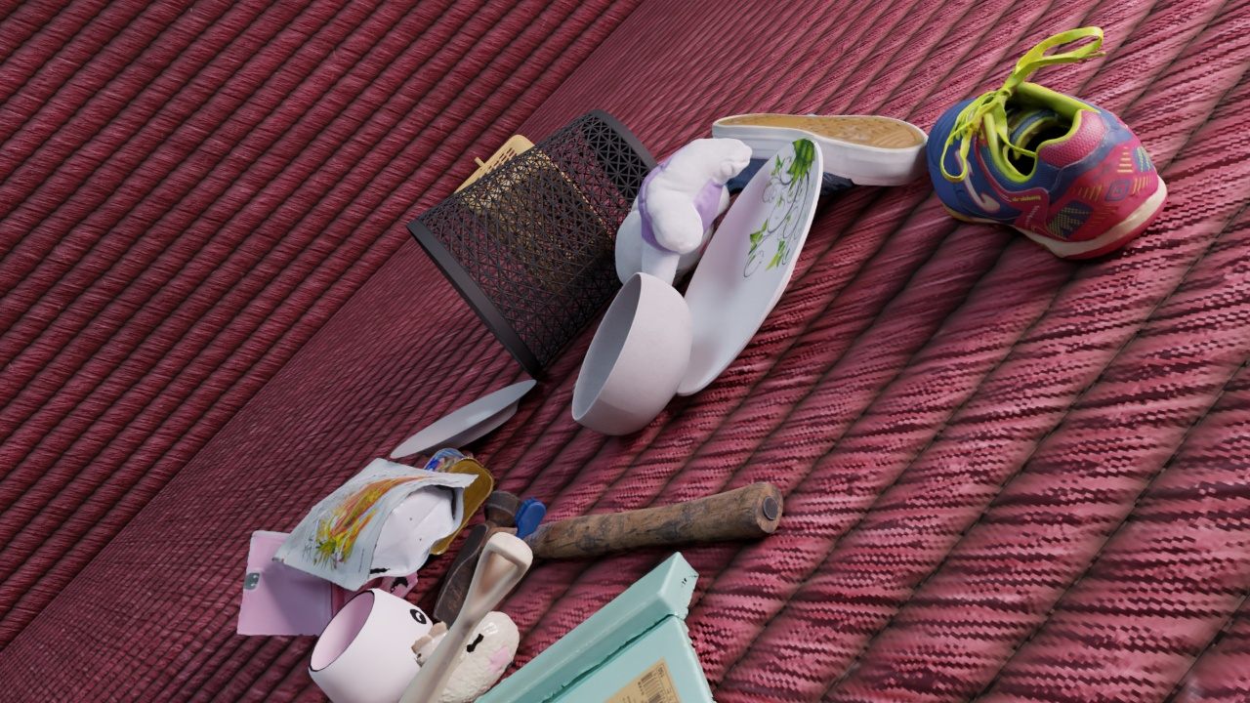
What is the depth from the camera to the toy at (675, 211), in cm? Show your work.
Edges: (697, 139), (623, 283)
Actual size across the line of sight: about 15.2 cm
Apparent size = sqrt((697 - 623)^2 + (283 - 139)^2) = 162 px
Focal length: about 900 px
Depth = focal length * actual size / apparent size = 900 * 15.2 / 162 = 84.4 cm
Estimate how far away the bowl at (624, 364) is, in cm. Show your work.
Edges: (673, 287), (600, 433)
Actual size across the line of sight: about 13.3 cm
Apparent size = sqrt((673 - 600)^2 + (433 - 287)^2) = 163 px
Depth = focal length * actual size / apparent size = 900 * 13.3 / 163 = 73.4 cm
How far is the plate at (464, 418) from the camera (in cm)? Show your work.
Edges: (389, 457), (535, 384)
Actual size across the line of sight: about 17.6 cm
Apparent size = sqrt((535 - 389)^2 + (457 - 384)^2) = 163 px
Depth = focal length * actual size / apparent size = 900 * 17.6 / 163 = 97.2 cm
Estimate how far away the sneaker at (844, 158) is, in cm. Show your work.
Edges: (711, 133), (927, 139)
Actual size across the line of sight: about 19.1 cm
Apparent size = sqrt((927 - 711)^2 + (139 - 133)^2) = 216 px
Depth = focal length * actual size / apparent size = 900 * 19.1 / 216 = 79.6 cm
